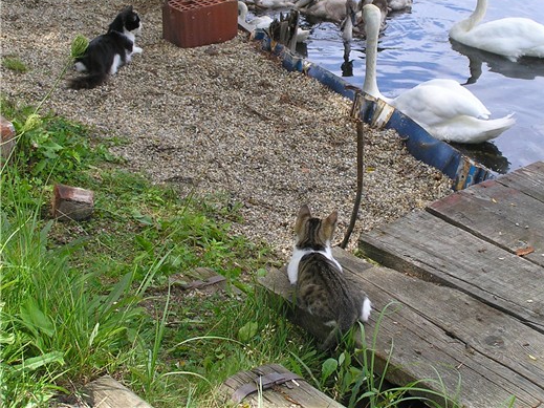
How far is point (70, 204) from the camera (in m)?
4.129
